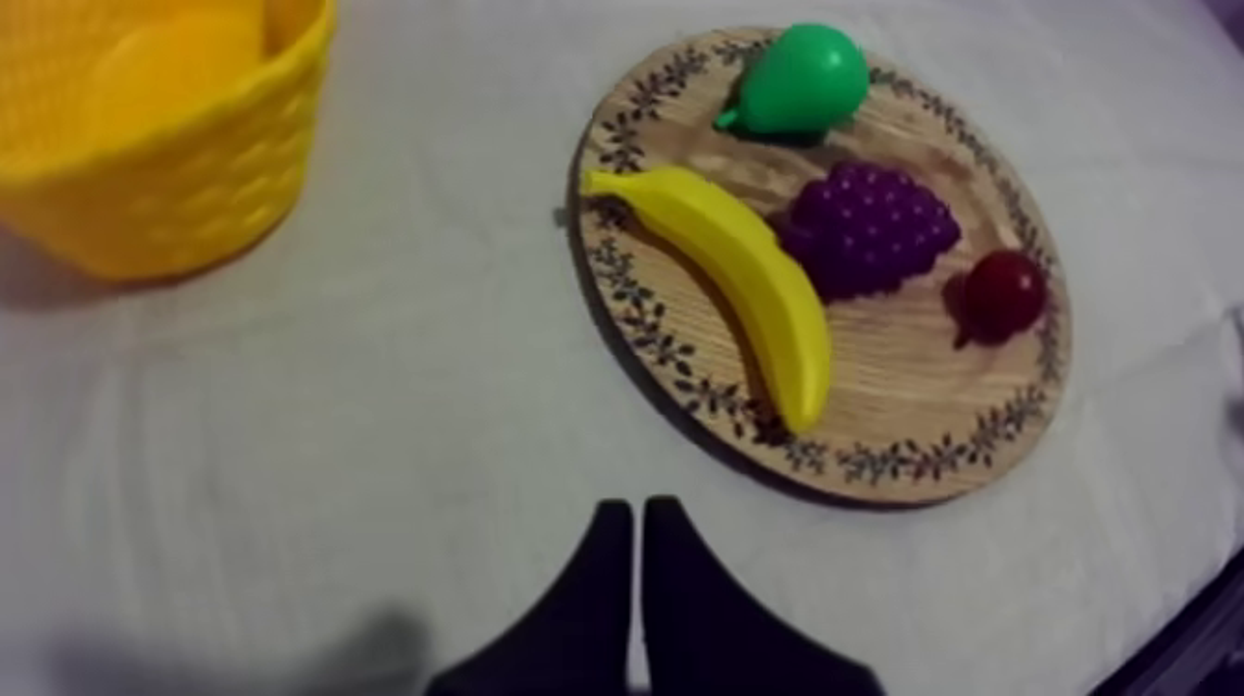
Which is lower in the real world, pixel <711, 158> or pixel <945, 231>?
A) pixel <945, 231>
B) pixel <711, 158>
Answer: B
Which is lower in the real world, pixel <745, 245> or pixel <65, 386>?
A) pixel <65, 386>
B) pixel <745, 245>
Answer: A
